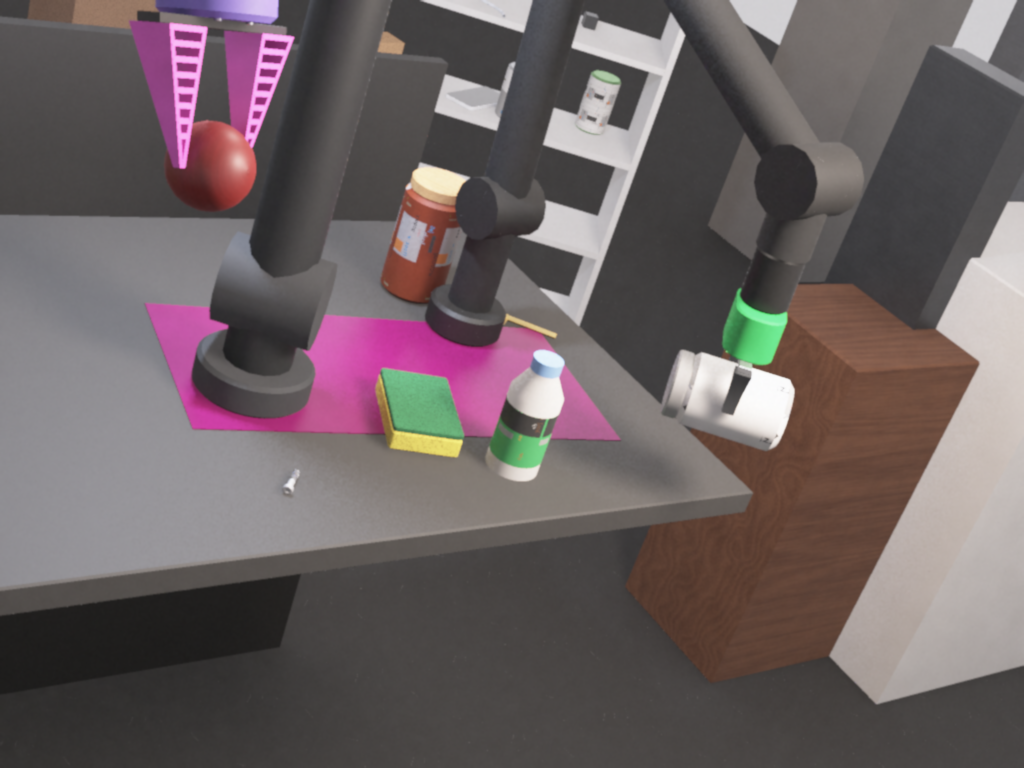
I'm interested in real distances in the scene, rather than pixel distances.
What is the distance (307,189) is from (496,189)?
303 millimetres

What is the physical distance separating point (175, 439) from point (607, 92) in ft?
6.529

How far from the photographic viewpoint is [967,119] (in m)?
2.563

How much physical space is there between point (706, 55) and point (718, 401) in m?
0.320

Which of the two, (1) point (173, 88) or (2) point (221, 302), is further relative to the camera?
(2) point (221, 302)

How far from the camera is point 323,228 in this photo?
1375mm

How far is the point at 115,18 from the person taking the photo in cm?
314.4

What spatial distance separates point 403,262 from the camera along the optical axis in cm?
170.3

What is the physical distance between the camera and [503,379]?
5.363 feet

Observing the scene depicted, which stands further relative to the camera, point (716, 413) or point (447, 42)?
point (447, 42)

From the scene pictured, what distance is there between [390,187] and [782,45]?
2.739 meters

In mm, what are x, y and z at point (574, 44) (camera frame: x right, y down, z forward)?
(125, -678, 3005)

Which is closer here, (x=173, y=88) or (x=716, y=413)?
(x=173, y=88)

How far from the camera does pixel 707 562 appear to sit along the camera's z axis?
2763mm

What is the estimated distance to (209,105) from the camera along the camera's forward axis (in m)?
1.870

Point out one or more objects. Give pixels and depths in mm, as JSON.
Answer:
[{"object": "bottle", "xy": [527, 419], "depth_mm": 1434}]

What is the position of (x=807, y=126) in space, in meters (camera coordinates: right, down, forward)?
(0.264, -0.230, 1.346)

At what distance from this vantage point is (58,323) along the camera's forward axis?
1.466 metres
